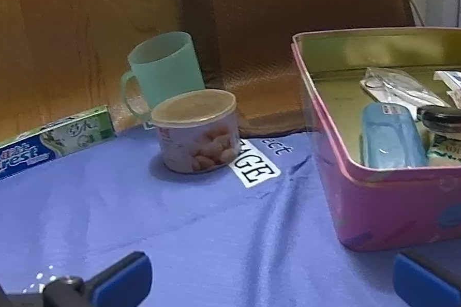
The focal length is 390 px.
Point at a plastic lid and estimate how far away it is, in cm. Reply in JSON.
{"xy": [194, 107], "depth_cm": 35.5}
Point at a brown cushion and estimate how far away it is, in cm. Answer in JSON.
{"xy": [294, 7], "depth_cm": 50.0}
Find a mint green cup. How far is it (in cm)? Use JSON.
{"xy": [162, 72], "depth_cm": 39.9}
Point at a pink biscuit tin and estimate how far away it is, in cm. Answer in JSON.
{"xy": [424, 203], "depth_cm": 23.1}
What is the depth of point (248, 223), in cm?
28.4
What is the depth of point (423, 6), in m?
0.644
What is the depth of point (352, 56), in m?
0.481
